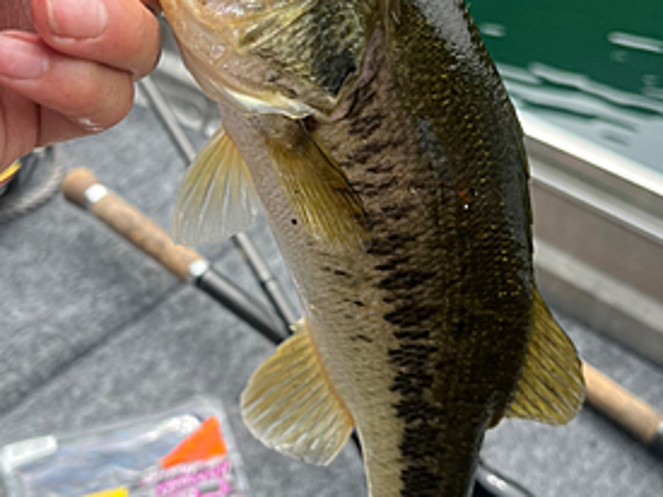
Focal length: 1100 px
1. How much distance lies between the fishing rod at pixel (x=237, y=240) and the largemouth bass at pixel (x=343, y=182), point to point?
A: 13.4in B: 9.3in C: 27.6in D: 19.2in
A
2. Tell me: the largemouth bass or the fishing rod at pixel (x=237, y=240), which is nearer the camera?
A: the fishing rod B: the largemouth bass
B
